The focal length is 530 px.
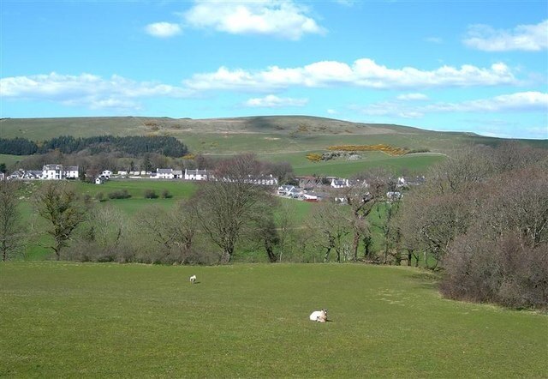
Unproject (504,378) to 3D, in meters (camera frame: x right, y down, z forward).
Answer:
(7.57, 6.19, 17.41)

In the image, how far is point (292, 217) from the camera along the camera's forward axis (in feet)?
230

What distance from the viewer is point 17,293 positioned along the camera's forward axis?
1080 inches

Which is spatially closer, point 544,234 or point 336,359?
point 336,359

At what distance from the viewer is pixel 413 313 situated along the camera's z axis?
3206 centimetres

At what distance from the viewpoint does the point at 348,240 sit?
239 feet

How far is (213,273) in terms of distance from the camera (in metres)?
50.9

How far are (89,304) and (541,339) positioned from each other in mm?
21568

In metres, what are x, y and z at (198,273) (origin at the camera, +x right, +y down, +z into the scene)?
(-7.24, 7.97, 50.69)

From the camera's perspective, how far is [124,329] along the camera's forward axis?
19094 millimetres

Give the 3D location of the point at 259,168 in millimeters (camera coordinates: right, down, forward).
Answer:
(-1908, -2671, 67562)

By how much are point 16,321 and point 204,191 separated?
45147 mm

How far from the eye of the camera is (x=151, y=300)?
28.8 metres

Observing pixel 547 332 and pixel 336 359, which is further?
pixel 547 332

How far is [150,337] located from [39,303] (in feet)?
25.3

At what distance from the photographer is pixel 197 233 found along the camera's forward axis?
6297 cm

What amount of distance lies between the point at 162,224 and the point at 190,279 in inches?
664

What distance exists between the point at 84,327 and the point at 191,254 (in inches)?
1540

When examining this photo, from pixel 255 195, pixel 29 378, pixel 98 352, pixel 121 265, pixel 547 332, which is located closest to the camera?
pixel 29 378

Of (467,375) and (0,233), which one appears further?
(0,233)

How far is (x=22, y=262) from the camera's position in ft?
168

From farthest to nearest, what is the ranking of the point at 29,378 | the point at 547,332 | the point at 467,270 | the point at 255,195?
the point at 255,195, the point at 467,270, the point at 547,332, the point at 29,378

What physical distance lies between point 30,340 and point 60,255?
4376 cm
